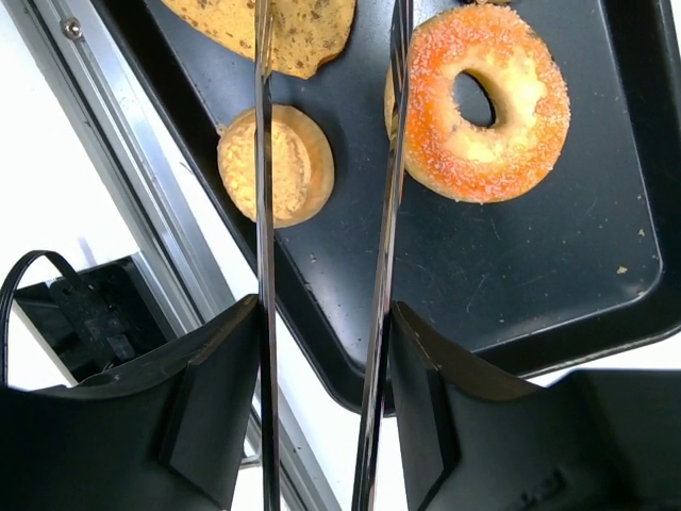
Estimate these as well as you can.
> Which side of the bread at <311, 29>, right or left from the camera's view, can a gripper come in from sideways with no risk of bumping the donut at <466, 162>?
left
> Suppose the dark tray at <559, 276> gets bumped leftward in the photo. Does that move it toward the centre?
yes
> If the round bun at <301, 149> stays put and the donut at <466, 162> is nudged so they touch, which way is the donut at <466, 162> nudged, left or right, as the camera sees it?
left
